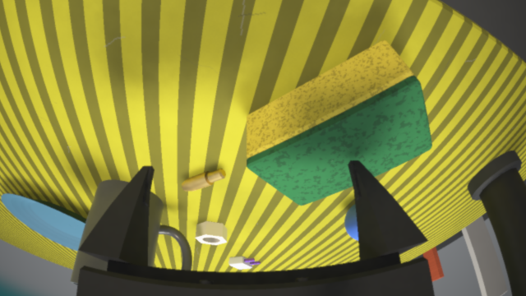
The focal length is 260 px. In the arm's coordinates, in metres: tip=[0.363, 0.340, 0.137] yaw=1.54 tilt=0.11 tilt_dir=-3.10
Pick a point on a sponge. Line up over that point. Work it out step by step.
Sponge: pixel (339, 127)
Spot straight below the gripper: (250, 108)
Gap right in the picture ~ 0.039 m
Gap up in the picture ~ 0.023 m (as if seen from straight overhead; perspective puts the point's pixel below the landing spot)
Picture right, in the arm's axes = (cos(yaw), sin(yaw)) = (cos(1.54), sin(1.54)) = (0.031, 1.000)
Picture up, in the arm's axes = (-sin(yaw), cos(yaw)) = (-1.000, 0.031)
Move = gap right * picture right + gap up * picture up = 0.039 * (0.031, 1.000) + 0.023 * (-1.000, 0.031) = (-0.022, 0.040) m
New position = tip + move = (0.363, 0.340) + (-0.022, 0.040) = (0.341, 0.380) m
Length of the move = sqrt((-0.022)**2 + 0.040**2) = 0.046 m
Lined up already (within 0.02 m)? 0.046 >= 0.02, so no
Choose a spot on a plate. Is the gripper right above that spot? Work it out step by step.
Plate: pixel (47, 219)
Spot straight below the gripper: (250, 108)
Gap right in the picture ~ -0.346 m
Gap up in the picture ~ -0.240 m
Picture right, in the arm's axes = (cos(yaw), sin(yaw)) = (cos(1.54), sin(1.54)) = (0.031, 1.000)
Picture up, in the arm's axes = (-sin(yaw), cos(yaw)) = (-1.000, 0.031)
Move = gap right * picture right + gap up * picture up = -0.346 * (0.031, 1.000) + (-0.240) * (-1.000, 0.031) = (0.229, -0.353) m
New position = tip + move = (0.363, 0.340) + (0.229, -0.353) = (0.592, -0.013) m
Length of the move = sqrt(0.229**2 + (-0.353)**2) = 0.421 m
Lined up (within 0.02 m)? 0.421 >= 0.02, so no
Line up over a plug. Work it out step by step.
Plug: pixel (203, 180)
Spot straight below the gripper: (250, 108)
Gap right in the picture ~ -0.037 m
Gap up in the picture ~ -0.065 m
Picture right, in the arm's axes = (cos(yaw), sin(yaw)) = (cos(1.54), sin(1.54)) = (0.031, 1.000)
Picture up, in the arm's axes = (-sin(yaw), cos(yaw)) = (-1.000, 0.031)
Move = gap right * picture right + gap up * picture up = -0.037 * (0.031, 1.000) + (-0.065) * (-1.000, 0.031) = (0.064, -0.039) m
New position = tip + move = (0.363, 0.340) + (0.064, -0.039) = (0.427, 0.301) m
Length of the move = sqrt(0.064**2 + (-0.039)**2) = 0.075 m
Lined up already (within 0.02 m)? 0.075 >= 0.02, so no
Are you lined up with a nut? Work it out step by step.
Nut: pixel (211, 232)
Spot straight below the gripper: (250, 108)
Gap right in the picture ~ -0.045 m
Gap up in the picture ~ -0.169 m
Picture right, in the arm's axes = (cos(yaw), sin(yaw)) = (cos(1.54), sin(1.54)) = (0.031, 1.000)
Picture up, in the arm's axes = (-sin(yaw), cos(yaw)) = (-1.000, 0.031)
Move = gap right * picture right + gap up * picture up = -0.045 * (0.031, 1.000) + (-0.169) * (-1.000, 0.031) = (0.168, -0.050) m
New position = tip + move = (0.363, 0.340) + (0.168, -0.050) = (0.531, 0.290) m
Length of the move = sqrt(0.168**2 + (-0.050)**2) = 0.175 m
Lined up (within 0.02 m)? 0.175 >= 0.02, so no
